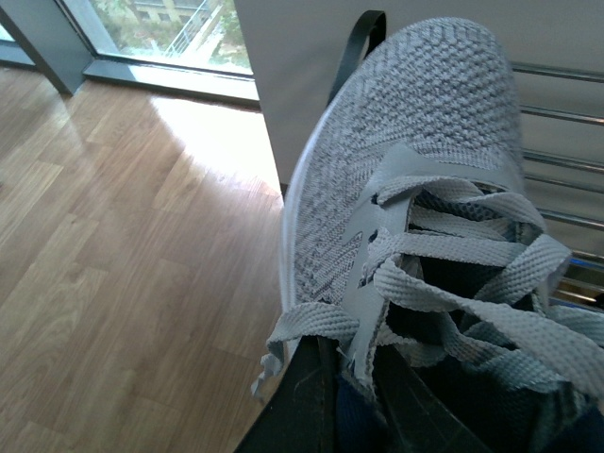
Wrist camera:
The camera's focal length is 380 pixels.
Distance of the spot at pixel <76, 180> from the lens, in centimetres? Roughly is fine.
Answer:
105 cm from the camera.
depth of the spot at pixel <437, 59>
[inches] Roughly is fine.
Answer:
I'd say 5 in.
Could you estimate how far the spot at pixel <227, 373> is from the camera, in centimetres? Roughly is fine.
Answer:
Its depth is about 73 cm.
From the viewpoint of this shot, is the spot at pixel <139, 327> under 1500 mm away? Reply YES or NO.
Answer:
YES
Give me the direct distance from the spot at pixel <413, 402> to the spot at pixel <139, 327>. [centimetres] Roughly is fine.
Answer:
Estimated: 84 cm.
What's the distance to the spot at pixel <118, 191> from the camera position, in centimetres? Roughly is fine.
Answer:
Estimated at 101 cm.
